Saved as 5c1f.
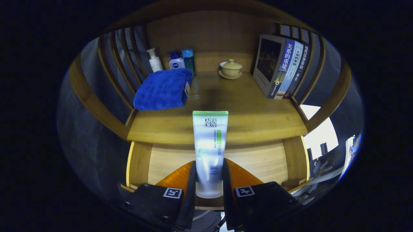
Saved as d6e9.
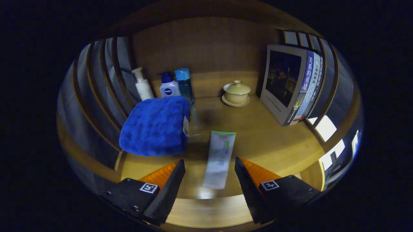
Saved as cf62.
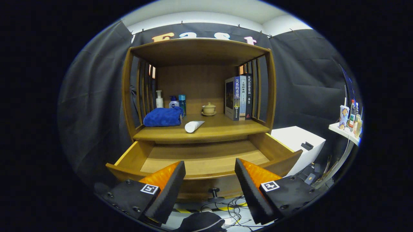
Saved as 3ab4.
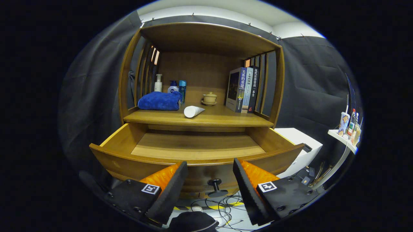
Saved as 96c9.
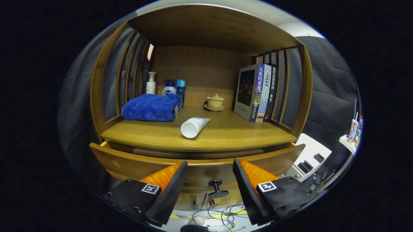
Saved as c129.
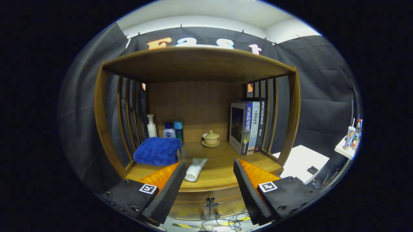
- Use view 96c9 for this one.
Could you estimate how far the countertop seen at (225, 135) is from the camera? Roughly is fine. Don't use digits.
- Twenty-five centimetres
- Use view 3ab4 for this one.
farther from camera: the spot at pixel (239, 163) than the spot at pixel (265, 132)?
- Nope
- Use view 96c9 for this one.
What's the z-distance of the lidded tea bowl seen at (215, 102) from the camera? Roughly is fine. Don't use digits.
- Forty-three centimetres
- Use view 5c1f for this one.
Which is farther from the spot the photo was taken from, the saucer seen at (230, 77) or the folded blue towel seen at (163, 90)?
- The saucer
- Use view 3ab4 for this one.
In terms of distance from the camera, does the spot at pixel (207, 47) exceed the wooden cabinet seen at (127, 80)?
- Yep
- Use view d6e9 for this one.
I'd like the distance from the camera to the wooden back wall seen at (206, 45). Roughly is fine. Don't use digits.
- Twenty-three centimetres
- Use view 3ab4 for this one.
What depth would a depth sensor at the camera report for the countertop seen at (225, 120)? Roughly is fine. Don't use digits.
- Thirty-six centimetres
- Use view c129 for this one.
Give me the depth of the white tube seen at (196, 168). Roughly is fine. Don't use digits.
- Thirty centimetres
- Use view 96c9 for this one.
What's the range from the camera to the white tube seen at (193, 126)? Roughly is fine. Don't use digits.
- Twenty-one centimetres
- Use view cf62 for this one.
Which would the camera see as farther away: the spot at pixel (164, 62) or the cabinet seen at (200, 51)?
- The spot at pixel (164, 62)
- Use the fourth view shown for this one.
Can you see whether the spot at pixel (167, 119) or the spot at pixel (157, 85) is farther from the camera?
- The spot at pixel (157, 85)
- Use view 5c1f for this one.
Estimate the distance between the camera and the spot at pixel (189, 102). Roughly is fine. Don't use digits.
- Twenty-nine centimetres
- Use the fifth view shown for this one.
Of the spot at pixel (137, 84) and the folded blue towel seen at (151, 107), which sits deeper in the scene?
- The spot at pixel (137, 84)
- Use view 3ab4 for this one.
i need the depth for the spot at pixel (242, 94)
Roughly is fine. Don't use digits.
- Forty-six centimetres
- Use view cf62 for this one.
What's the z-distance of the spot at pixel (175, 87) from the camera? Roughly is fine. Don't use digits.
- Sixty-two centimetres
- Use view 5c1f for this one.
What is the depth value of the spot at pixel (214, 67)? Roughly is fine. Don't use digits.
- Thirty-eight centimetres
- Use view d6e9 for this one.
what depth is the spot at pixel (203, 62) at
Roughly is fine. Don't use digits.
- Twenty-seven centimetres
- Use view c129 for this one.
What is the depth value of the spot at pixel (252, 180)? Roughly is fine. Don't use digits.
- Eight centimetres
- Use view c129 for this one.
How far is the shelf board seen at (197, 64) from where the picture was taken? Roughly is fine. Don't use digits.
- Twenty-seven centimetres
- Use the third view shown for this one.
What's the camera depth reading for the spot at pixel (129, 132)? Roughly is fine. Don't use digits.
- Thirty-one centimetres
